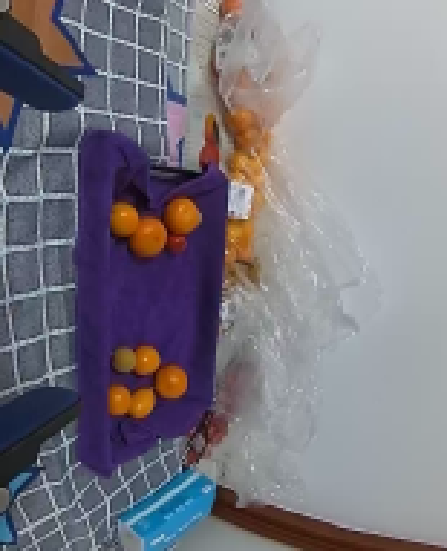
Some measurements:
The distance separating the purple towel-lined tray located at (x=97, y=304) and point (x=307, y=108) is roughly 44.1cm.
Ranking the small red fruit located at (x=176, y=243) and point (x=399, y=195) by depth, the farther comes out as point (x=399, y=195).
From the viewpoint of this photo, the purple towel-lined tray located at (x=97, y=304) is 33.0cm away.
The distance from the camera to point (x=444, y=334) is 50.8cm.
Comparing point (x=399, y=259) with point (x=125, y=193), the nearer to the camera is point (x=125, y=193).
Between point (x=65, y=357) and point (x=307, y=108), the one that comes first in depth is point (x=65, y=357).
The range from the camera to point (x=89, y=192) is 31.5cm.
